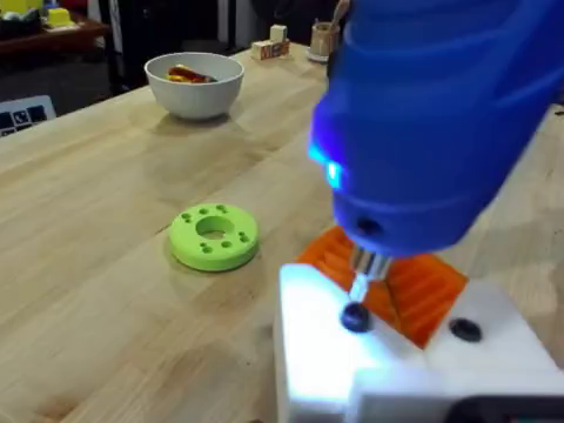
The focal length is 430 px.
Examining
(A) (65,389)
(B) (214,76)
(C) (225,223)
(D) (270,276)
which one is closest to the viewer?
(A) (65,389)

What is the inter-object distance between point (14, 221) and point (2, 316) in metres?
0.133

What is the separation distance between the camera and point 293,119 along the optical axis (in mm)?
702

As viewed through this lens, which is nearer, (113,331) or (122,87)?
(113,331)

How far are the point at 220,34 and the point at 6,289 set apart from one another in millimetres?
2480

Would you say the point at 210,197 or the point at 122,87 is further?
the point at 122,87

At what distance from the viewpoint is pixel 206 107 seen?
2.055 feet

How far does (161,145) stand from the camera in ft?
1.951

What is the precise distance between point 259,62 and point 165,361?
2.493 ft

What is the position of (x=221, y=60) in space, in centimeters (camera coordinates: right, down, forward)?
(-10.0, -24.9, 70.5)

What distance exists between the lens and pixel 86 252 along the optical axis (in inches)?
16.04

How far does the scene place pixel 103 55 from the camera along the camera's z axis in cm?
366.2

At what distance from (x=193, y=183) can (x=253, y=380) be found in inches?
10.79

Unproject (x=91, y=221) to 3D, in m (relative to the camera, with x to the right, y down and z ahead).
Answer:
(-0.203, 0.011, 0.445)

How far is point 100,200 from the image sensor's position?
1.565 feet

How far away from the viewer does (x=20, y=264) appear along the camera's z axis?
15.17 inches

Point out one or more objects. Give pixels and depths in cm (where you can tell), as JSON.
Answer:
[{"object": "white bowl", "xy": [195, 100], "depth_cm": 61.0}, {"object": "light green disc", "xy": [214, 235], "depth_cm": 43.6}, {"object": "small black screw", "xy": [354, 317]}]

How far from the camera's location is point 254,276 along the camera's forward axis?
402 mm
